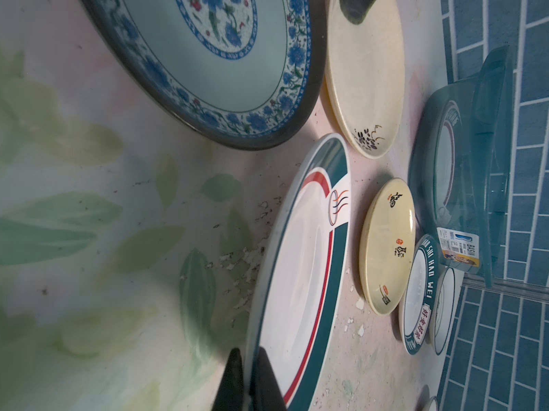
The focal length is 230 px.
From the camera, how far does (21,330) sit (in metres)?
0.07

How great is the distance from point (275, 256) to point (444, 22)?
58.9cm

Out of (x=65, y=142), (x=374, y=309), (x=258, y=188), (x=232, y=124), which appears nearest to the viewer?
(x=65, y=142)

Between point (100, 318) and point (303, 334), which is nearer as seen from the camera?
point (100, 318)

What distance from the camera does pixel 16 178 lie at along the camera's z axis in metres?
0.07

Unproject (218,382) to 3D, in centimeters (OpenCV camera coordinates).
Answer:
(-3.6, 10.5, 13.6)

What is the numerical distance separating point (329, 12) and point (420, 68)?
0.846 feet

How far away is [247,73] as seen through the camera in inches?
5.60

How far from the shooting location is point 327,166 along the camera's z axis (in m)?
0.16

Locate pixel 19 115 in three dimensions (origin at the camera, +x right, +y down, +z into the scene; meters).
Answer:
(-0.089, -0.030, 0.072)

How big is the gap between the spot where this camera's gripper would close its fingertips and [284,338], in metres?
0.07

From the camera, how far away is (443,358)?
2.292 feet

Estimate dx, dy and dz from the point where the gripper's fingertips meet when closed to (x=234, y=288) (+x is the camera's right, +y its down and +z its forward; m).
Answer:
(-0.015, -0.006, 0.052)

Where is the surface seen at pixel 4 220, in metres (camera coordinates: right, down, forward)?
(-0.094, 0.004, 0.069)

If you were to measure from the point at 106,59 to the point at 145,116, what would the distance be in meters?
0.02

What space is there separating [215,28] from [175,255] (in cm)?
11.5

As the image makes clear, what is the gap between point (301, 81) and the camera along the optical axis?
0.17 metres

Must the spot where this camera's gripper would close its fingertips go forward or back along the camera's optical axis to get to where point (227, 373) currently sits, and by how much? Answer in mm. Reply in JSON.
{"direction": "back", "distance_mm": 22}

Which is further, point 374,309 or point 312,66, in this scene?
point 374,309

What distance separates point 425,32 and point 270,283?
458 mm

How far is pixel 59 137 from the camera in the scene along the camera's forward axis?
0.262 feet

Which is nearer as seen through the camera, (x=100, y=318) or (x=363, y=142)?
(x=100, y=318)

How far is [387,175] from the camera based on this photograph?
1.043 feet

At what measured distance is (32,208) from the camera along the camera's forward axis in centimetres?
7.4

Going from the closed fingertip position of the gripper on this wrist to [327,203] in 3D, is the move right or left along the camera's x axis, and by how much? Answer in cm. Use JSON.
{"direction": "right", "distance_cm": 5.0}

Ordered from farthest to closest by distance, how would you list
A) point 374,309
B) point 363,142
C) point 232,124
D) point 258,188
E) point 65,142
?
1. point 374,309
2. point 363,142
3. point 258,188
4. point 232,124
5. point 65,142

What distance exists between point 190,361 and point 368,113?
0.26 metres
